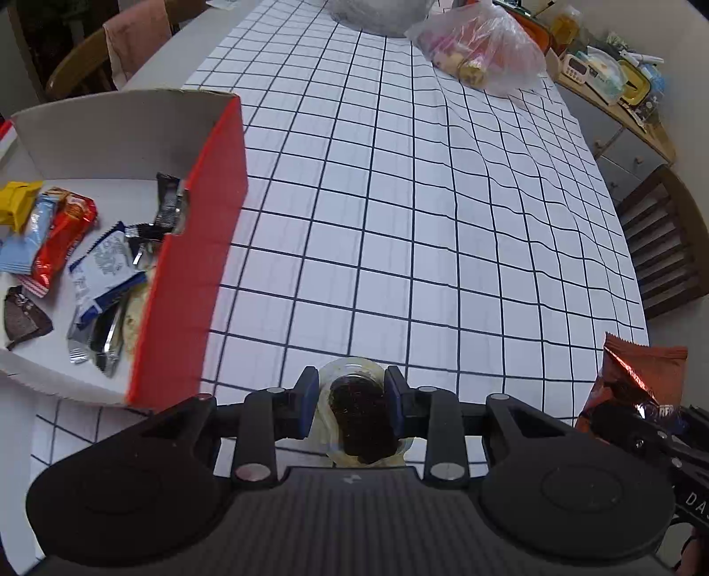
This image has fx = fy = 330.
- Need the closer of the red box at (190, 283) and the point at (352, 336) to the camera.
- the red box at (190, 283)
